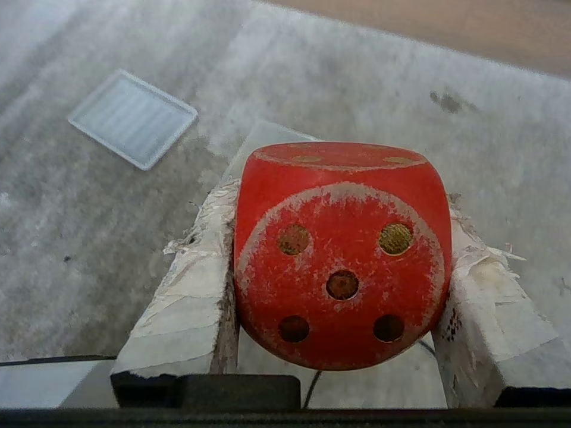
the depth at the spot at (x=303, y=56)? Tell me briefly.
About 91.6 cm from the camera.
Estimate how far the spot at (x=303, y=56) lies from the spot at (x=115, y=138) in the physical scene. Tell me briefly.
Looks like 47.3 cm.
For this image, determine the depth of the spot at (x=333, y=32). Tell me briefly.
93.8 cm or so.
Does the spot at (x=107, y=251) fall at a range of less than 110 cm from the camera? Answer yes or no.
Yes
Please verify whether the lens is less than 150 cm from the spot at (x=170, y=182). Answer yes or no.
Yes
